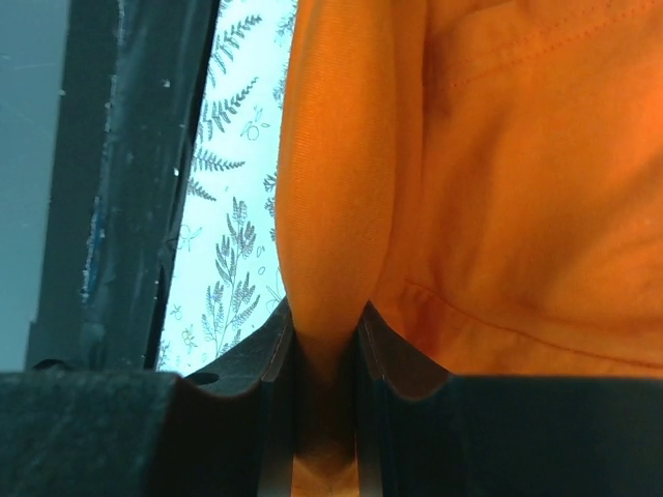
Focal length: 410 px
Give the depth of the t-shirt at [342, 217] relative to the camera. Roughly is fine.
about 102mm

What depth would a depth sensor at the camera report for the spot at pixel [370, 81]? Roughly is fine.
about 102mm

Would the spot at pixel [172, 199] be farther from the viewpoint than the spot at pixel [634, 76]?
yes

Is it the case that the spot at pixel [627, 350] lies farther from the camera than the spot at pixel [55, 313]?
no

